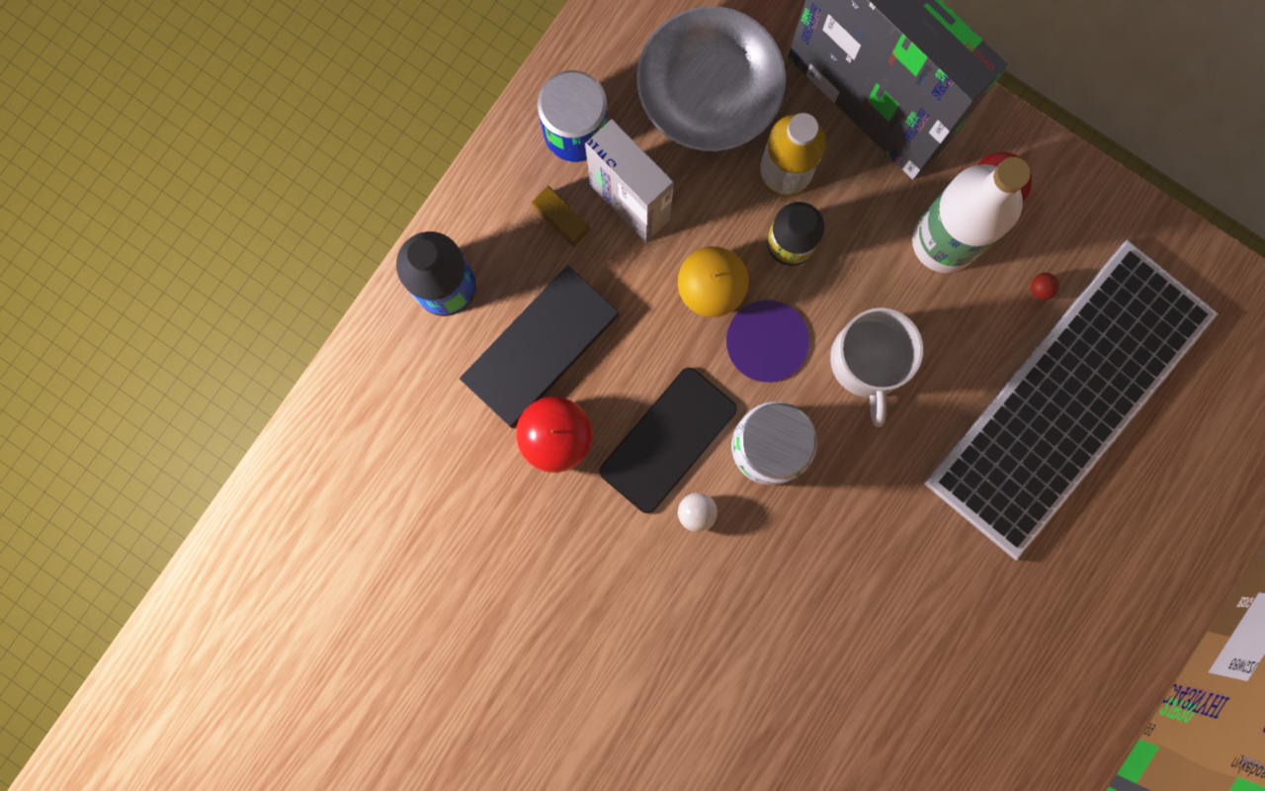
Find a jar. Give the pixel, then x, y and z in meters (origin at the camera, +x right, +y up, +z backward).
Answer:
(774, 443), at (0.149, -0.050, -1.550)

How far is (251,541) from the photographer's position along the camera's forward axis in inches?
64.36

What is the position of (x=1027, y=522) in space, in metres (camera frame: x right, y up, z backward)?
(0.433, -0.139, -1.619)

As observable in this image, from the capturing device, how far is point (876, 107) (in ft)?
5.212

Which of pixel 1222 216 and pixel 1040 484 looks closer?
pixel 1040 484

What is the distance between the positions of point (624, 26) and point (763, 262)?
1.040 ft

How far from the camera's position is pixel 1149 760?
155.0 centimetres

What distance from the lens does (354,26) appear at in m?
2.334

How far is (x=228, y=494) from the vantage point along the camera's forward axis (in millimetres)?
1640

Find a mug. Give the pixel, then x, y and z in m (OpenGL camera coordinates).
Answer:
[877, 356], at (0.274, 0.044, -1.651)

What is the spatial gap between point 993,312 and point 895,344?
11.7 centimetres

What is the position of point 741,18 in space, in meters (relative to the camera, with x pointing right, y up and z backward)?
(0.122, 0.422, -1.653)

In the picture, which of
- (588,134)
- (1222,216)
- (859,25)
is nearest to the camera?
(859,25)

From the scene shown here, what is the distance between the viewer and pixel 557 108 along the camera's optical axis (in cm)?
157.1

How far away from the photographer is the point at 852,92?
5.284 feet

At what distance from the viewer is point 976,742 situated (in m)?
1.612

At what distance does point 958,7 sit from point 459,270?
3.520 ft

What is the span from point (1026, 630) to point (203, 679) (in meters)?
0.906
